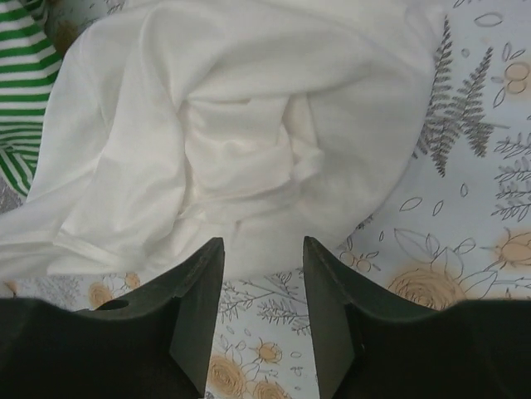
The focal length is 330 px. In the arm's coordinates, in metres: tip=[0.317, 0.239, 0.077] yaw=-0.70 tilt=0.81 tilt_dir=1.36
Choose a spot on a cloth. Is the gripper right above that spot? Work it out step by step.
Cloth: pixel (262, 136)
Going straight down, the gripper lands at: (302, 221)
Error right in the picture ≈ -0.011 m
Error up in the picture ≈ 0.049 m
Picture right, in the arm's axes = (cos(yaw), sin(yaw)) = (cos(-0.70), sin(-0.70)) = (0.765, -0.644)
Picture up, in the arm's axes = (-sin(yaw), cos(yaw)) = (0.644, 0.765)
Move = error right × picture right + error up × picture up = -0.011 × (0.765, -0.644) + 0.049 × (0.644, 0.765) = (0.023, 0.045) m
New position = tip + move = (0.317, 0.239) + (0.023, 0.045) = (0.340, 0.284) m
Length of the move = √(0.023² + 0.045²) = 0.051 m
Lined up (within 0.02 m)? 0.051 ≥ 0.02, so no
